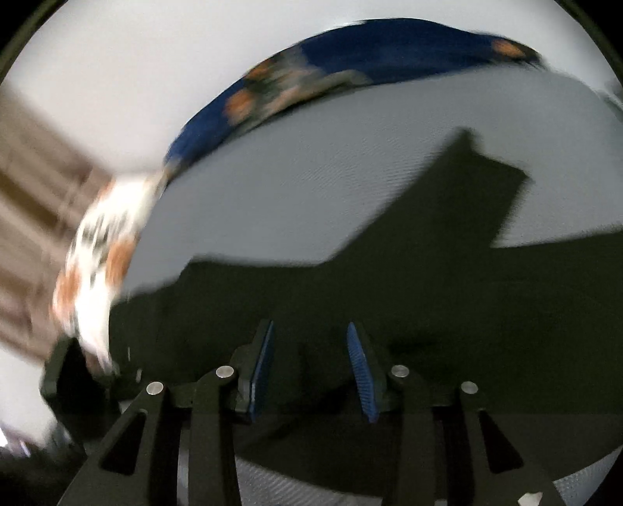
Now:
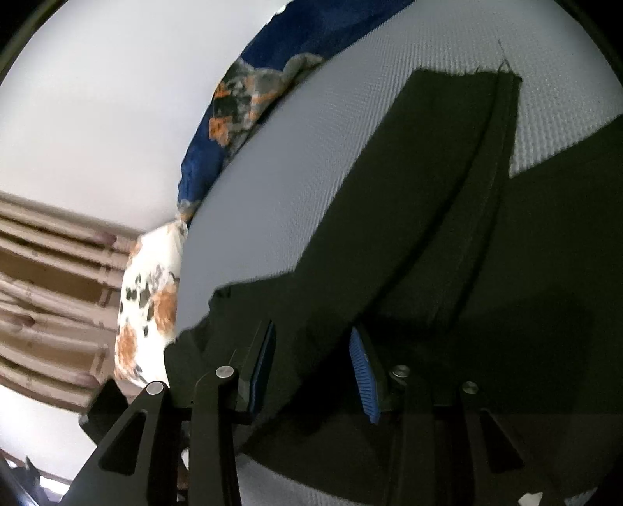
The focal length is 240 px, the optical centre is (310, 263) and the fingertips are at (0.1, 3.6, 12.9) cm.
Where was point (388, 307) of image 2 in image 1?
[391, 311]
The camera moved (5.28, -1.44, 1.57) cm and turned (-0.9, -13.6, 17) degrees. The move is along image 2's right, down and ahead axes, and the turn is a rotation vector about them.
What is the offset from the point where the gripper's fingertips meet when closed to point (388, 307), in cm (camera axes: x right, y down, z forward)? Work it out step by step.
Same point in image 1: (391, 311)
Lens distortion: small
With the camera's turn undone = (391, 311) rotated by (0.9, 13.6, -17) degrees = (472, 275)
Parallax in x = 472 - 388 = 84 px
Pixels from centre = 472 - 310 = 162 px
Depth = (focal length · move right - pixels from centre · move ahead) / parallax = (240 · 5.28 - 162 · 1.57) / 84 = (1267.2 - 254.34) / 84 = 1012.86 / 84 = 12.1 cm
Right of the camera ≈ 4.2 cm
Down from the camera ≈ 2.3 cm
From the fingertips = (right, down, depth) - fingertips = (4.2, 2.3, 12.1) - (0.1, 3.6, 12.9) = (4.1, -1.3, -0.8) cm
Between the fingers? maybe
